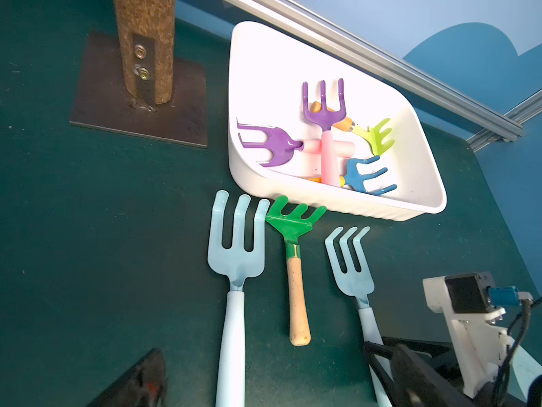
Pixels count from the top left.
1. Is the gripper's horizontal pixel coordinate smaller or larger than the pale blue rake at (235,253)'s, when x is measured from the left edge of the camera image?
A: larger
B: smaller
A
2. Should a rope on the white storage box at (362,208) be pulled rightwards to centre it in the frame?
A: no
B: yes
A
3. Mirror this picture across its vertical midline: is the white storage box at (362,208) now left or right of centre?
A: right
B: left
B
